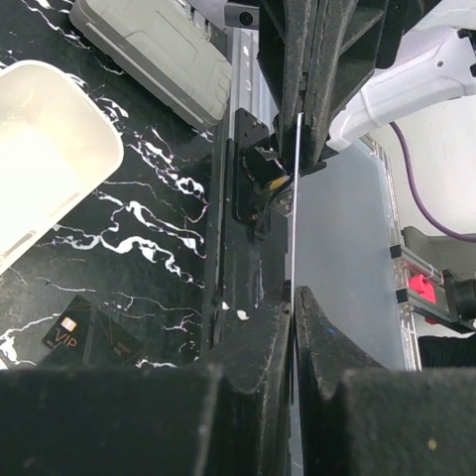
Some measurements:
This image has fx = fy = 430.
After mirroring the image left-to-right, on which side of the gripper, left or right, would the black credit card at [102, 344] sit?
Right.
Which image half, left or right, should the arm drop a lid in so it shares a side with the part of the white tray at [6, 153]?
Left.
